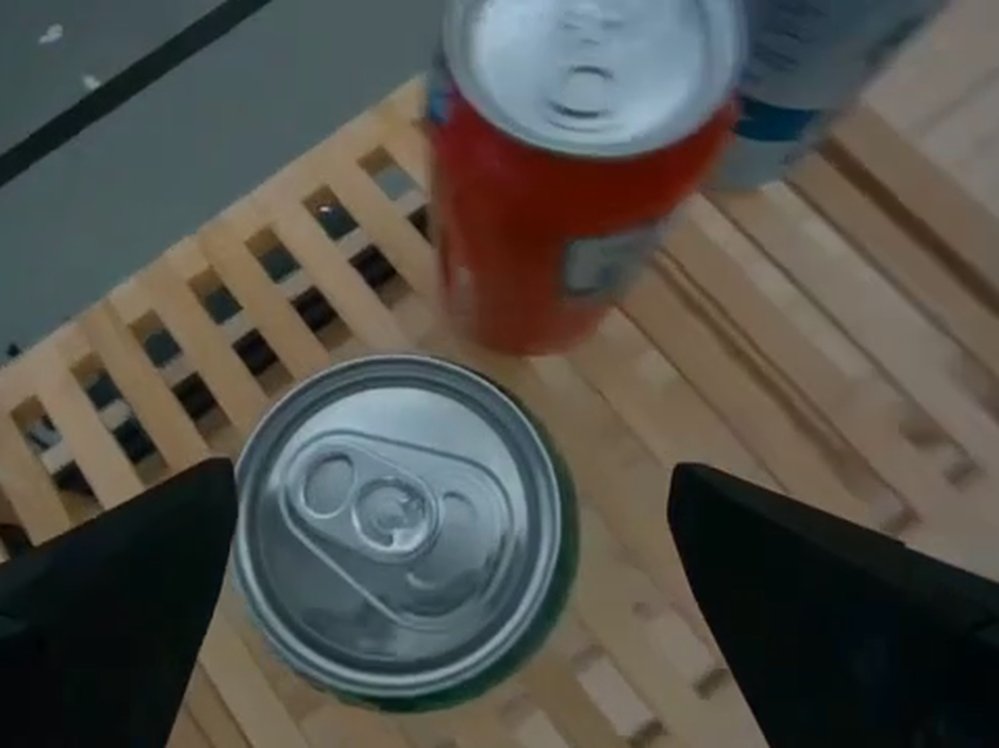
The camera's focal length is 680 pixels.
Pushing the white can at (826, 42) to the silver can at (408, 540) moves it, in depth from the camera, closer
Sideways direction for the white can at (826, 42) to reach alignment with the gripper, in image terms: left.
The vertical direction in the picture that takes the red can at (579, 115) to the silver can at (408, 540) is down.
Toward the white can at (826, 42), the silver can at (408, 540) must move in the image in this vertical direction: up.
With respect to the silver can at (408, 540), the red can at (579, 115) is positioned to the right in the frame.
